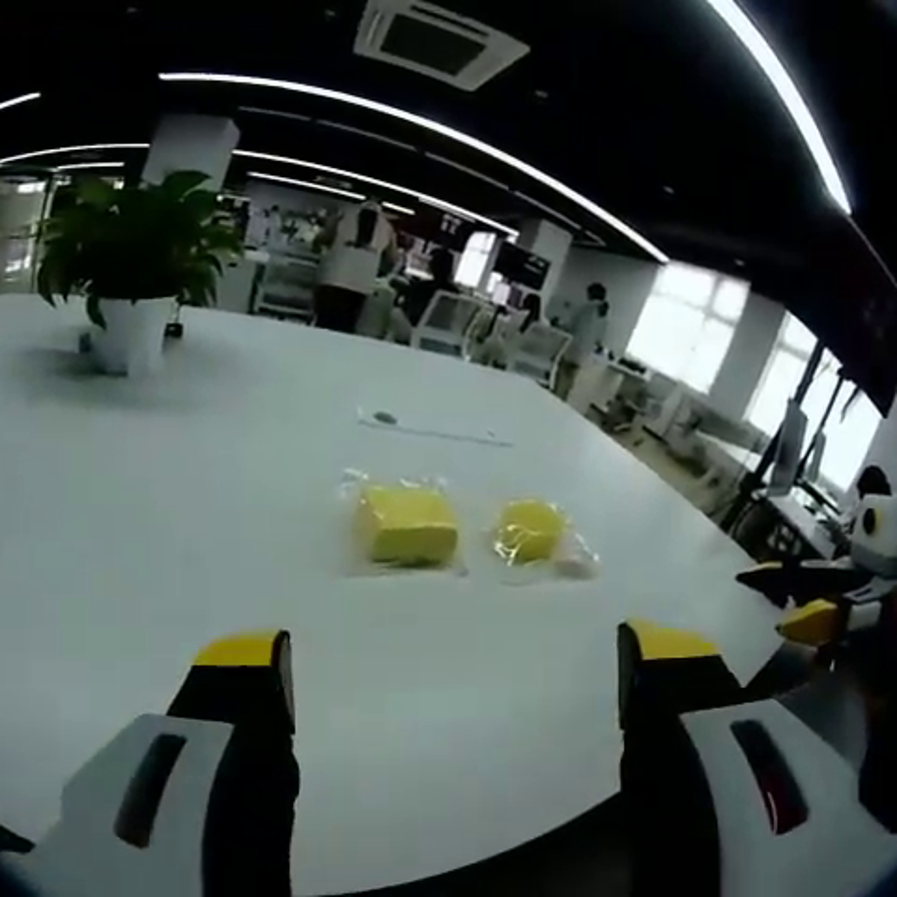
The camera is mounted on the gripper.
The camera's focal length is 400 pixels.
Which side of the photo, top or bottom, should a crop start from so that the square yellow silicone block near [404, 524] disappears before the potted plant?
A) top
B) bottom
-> B) bottom
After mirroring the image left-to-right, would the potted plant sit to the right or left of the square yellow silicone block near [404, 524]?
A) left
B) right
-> B) right
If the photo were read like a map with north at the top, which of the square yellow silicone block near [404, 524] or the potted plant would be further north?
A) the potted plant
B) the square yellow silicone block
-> A) the potted plant
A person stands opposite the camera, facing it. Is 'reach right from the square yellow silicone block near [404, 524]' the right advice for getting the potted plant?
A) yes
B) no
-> A) yes
